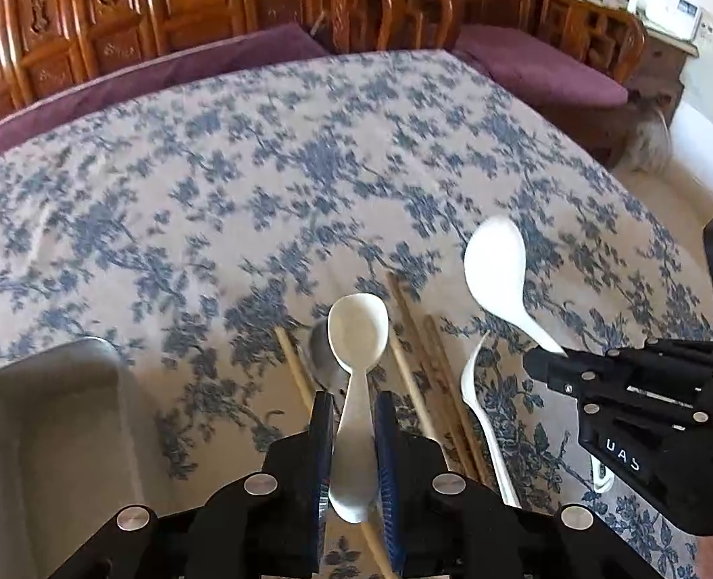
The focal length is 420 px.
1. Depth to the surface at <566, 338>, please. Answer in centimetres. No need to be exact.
roughly 27 cm
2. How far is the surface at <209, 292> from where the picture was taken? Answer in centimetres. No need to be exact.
roughly 29 cm
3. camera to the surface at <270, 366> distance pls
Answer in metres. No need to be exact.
roughly 0.25 m
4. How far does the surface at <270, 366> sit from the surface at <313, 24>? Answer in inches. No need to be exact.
roughly 44 in
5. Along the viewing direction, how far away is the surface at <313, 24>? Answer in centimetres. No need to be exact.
roughly 102 cm
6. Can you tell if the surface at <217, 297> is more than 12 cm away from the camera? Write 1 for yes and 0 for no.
1
